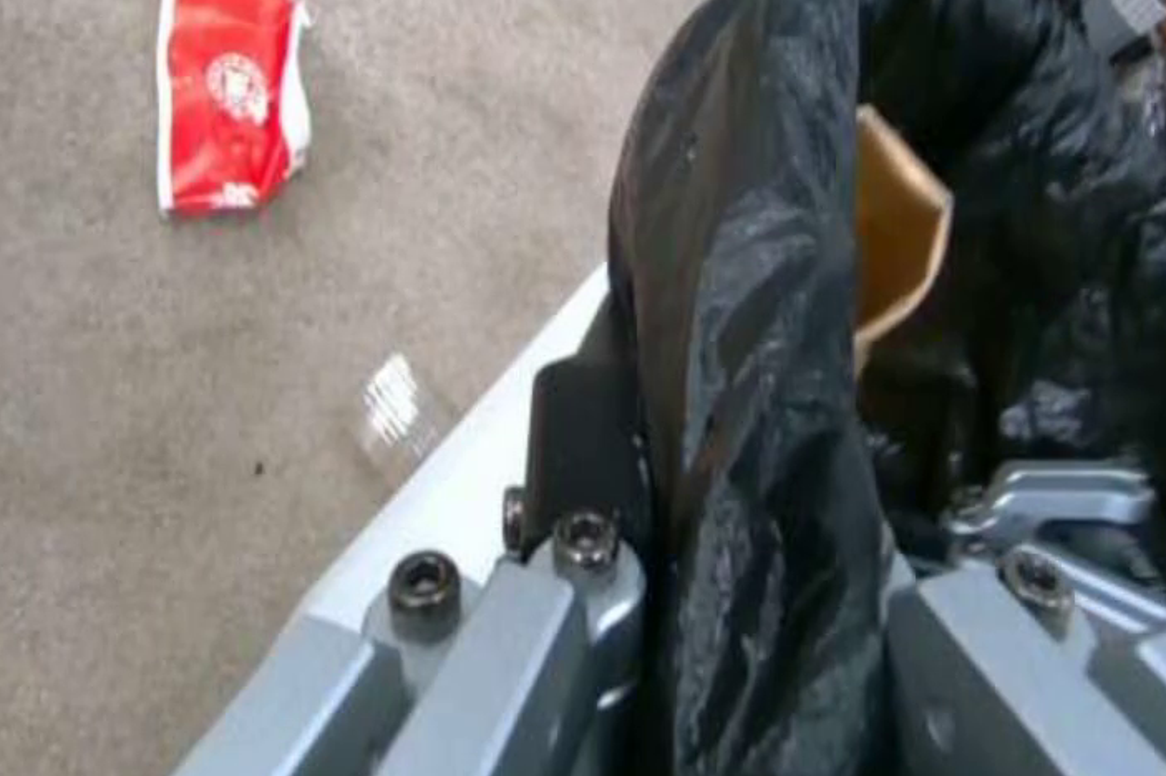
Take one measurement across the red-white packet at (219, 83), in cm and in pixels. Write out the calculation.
True size ≈ 9.7 cm
Edges: (158, 84), (301, 82)
Apparent size = sqrt((301 - 158)^2 + (84 - 82)^2) = 143 px
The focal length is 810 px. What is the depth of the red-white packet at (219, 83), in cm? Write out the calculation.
Depth = focal length * true size / apparent size = 810 * 9.7 / 143 = 54.9 cm
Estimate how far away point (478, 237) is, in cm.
70.0
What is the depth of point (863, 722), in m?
0.080
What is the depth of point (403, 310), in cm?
62.0
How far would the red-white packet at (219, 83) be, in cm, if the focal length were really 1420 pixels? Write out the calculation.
Depth = focal length * true size / apparent size = 1420 * 9.7 / 143 = 96.3 cm
